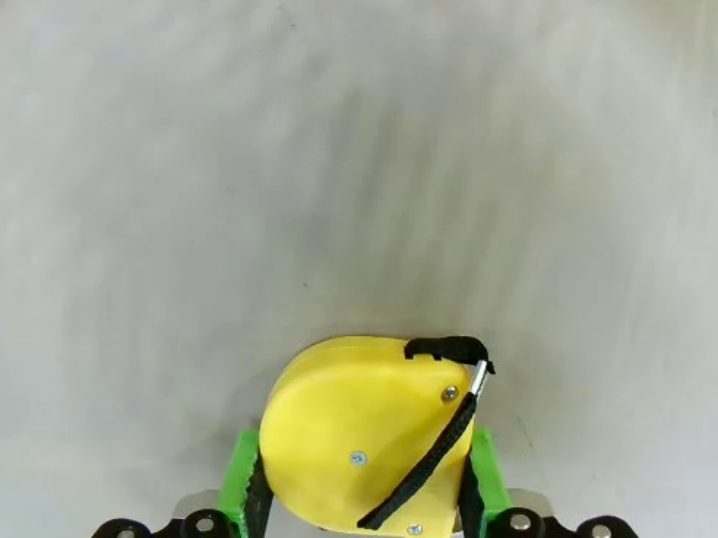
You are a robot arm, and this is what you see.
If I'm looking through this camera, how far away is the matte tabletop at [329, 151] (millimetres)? Approx. 132 mm.
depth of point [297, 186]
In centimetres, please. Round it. Approx. 13 cm.
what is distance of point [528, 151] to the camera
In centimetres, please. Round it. Approx. 13 cm.
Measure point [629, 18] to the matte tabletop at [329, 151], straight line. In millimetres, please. Approx. 88 mm.
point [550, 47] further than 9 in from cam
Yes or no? No.
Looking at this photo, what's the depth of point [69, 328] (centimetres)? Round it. Approx. 15 cm.
